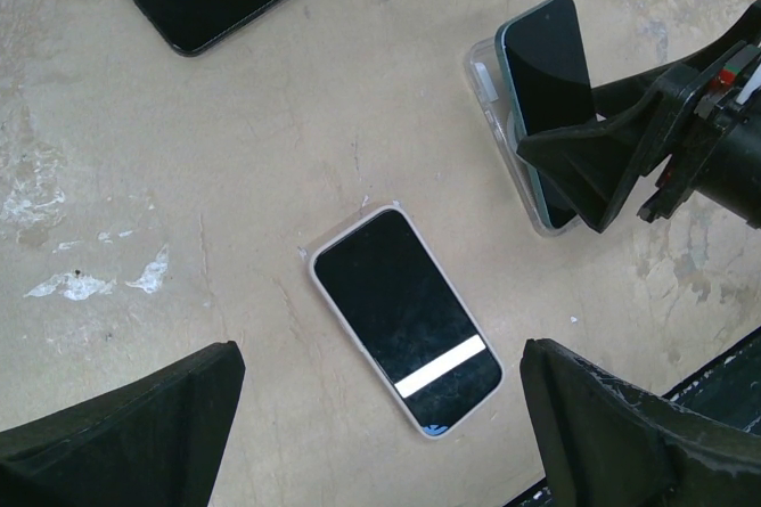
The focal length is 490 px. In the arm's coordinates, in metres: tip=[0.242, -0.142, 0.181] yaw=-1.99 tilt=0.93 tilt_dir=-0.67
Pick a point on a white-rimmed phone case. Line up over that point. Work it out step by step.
White-rimmed phone case: at (379, 211)
Spot straight below the gripper: (310, 322)
Offset right in the image ~ 0.042 m
Offset up in the image ~ 0.071 m
Image right, in the arm's axes = (cos(yaw), sin(yaw)) = (cos(-1.99), sin(-1.99)) = (-0.407, -0.913)
Image up, in the arm's axes = (-sin(yaw), cos(yaw)) = (0.913, -0.407)
Move = offset right * image right + offset up * image up = 0.042 * (-0.407, -0.913) + 0.071 * (0.913, -0.407) = (0.048, -0.067) m
New position = tip + move = (0.242, -0.142) + (0.048, -0.067) = (0.290, -0.209) m
Length of the move = sqrt(0.048**2 + (-0.067)**2) = 0.082 m
Already lined up (within 0.02 m)? 0.082 >= 0.02, so no
